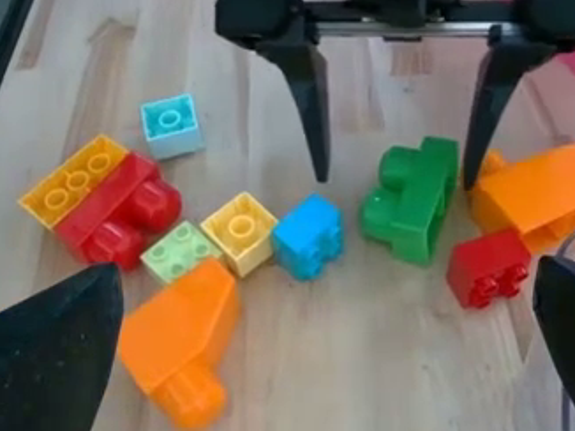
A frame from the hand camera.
For my lab report, what is the width of the blue block at pixel (309, 230) (cm)? 4.0
I need the width of the small red block at pixel (489, 265). (in cm) 3.9
Tell me the distance from the viewpoint to the blue block at pixel (309, 230). (in cm) 28.7
Please check if the blue box at pixel (171, 128)'s width goes beyond 2 centimeters. yes
